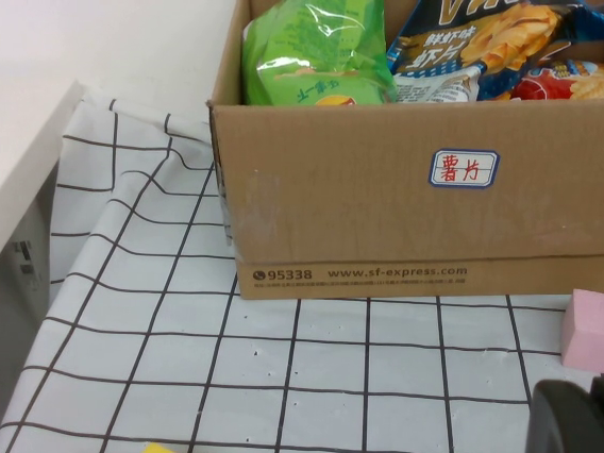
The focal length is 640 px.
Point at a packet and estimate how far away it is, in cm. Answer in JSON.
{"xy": [313, 52], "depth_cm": 46.6}
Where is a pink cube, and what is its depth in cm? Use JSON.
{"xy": [601, 324], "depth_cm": 39.9}
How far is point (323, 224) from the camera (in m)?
0.397
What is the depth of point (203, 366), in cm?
40.6
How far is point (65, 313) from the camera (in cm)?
43.5
